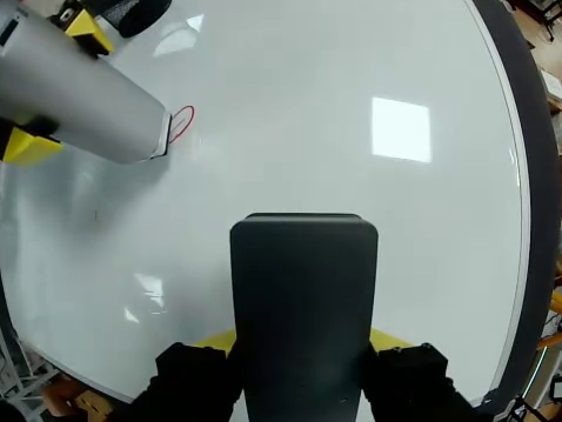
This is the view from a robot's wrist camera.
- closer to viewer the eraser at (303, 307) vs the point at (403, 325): The eraser at (303, 307).
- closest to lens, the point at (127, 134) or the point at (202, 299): The point at (127, 134).
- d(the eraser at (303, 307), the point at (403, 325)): 150 mm.
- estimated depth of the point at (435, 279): 172 mm.
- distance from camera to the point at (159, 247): 199 mm.
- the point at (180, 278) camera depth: 196 mm.
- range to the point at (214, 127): 196 mm.
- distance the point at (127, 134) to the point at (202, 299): 142 mm.
